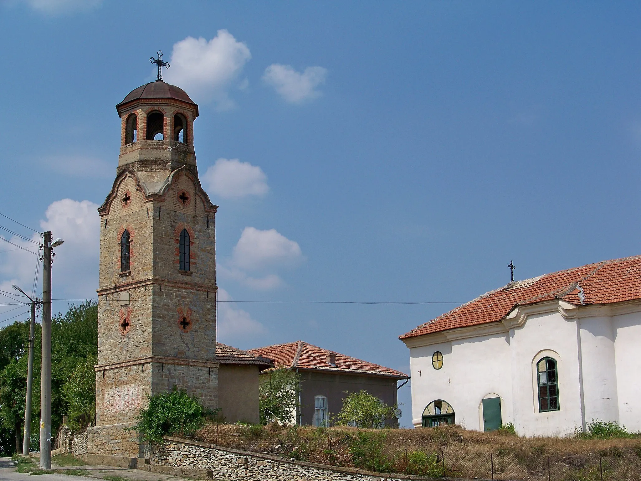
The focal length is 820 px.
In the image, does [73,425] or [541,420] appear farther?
[73,425]

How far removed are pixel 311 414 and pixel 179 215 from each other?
14.3m

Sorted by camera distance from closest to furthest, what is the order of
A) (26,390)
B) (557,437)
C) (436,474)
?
(436,474), (557,437), (26,390)

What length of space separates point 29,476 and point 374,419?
638 inches

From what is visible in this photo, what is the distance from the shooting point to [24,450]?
122 feet

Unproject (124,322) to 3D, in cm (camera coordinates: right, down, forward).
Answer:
(-781, 327, 3284)

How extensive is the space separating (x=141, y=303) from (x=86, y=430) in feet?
20.1

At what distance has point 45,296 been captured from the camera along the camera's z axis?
29.5m

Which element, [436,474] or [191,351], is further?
[191,351]

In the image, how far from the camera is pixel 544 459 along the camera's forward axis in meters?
24.0

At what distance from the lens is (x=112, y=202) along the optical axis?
34656 mm

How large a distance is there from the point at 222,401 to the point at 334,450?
10210 millimetres

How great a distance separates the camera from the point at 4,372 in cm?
4994

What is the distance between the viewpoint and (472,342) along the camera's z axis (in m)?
32.9

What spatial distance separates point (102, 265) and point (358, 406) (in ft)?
43.0

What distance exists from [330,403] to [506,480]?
69.9ft

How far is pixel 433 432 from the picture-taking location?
2848 cm

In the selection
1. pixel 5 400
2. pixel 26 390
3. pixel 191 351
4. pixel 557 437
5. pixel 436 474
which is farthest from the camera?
pixel 5 400

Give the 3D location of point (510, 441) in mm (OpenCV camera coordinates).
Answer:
(6166, 6543, 26781)

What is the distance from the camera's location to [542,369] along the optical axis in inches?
1145

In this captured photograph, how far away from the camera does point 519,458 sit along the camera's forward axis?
24.4m

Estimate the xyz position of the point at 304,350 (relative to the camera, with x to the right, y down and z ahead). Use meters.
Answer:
(-0.90, 6.12, 45.81)

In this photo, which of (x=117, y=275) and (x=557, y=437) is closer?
(x=557, y=437)
